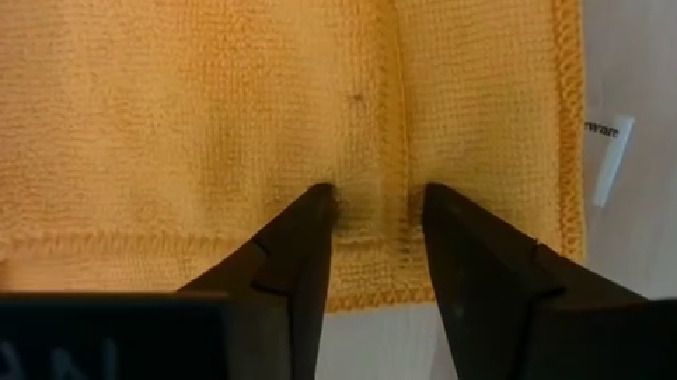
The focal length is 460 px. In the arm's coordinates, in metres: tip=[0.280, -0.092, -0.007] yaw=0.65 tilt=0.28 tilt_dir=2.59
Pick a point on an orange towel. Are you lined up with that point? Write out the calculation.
Orange towel: pixel (370, 205)
Going straight down, the gripper lands at: (379, 210)
Gap right in the image ≈ -0.002 m
Gap up in the image ≈ 0.002 m
Image right, in the arm's axes = (cos(yaw), sin(yaw)) = (cos(0.65), sin(0.65)) = (0.796, 0.605)
Image up, in the arm's axes = (-sin(yaw), cos(yaw)) = (-0.605, 0.796)
Move = gap right * image right + gap up * image up = -0.002 * (0.796, 0.605) + 0.002 * (-0.605, 0.796) = (-0.003, 0.000) m
Goal = tip + move = (0.280, -0.092) + (-0.003, 0.000) = (0.277, -0.092) m
Distance to move = sqrt((-0.003)^2 + 0.000^2) = 0.003 m
Lined up (within 0.02 m)? 0.003 < 0.02, so yes
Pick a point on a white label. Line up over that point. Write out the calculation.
White label: pixel (604, 153)
Going straight down, the gripper lands at: (379, 210)
Gap right in the image ≈ 0.051 m
Gap up in the image ≈ 0.014 m
Image right, in the arm's axes = (cos(yaw), sin(yaw)) = (cos(0.65), sin(0.65)) = (0.796, 0.605)
Image up, in the arm's axes = (-sin(yaw), cos(yaw)) = (-0.605, 0.796)
Move = gap right * image right + gap up * image up = 0.051 * (0.796, 0.605) + 0.014 * (-0.605, 0.796) = (0.032, 0.042) m
Goal = tip + move = (0.280, -0.092) + (0.032, 0.042) = (0.312, -0.050) m
Distance to move = sqrt(0.032^2 + 0.042^2) = 0.053 m
Lined up before moving (within 0.02 m)? 0.053 >= 0.02, so no
